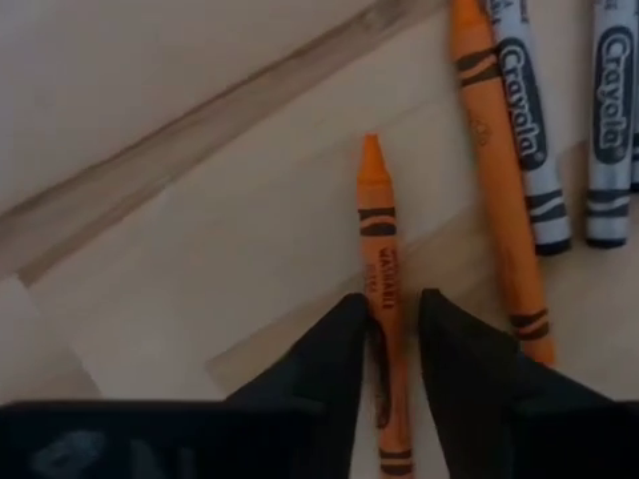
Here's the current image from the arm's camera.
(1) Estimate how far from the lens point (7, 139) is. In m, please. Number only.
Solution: 0.108
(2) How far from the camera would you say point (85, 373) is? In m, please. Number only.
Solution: 0.117
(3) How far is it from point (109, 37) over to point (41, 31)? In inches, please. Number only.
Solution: 0.6
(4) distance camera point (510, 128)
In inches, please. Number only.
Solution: 3.5
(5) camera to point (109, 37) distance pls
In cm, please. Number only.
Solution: 10.0
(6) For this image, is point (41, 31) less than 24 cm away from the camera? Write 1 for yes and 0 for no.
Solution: 1
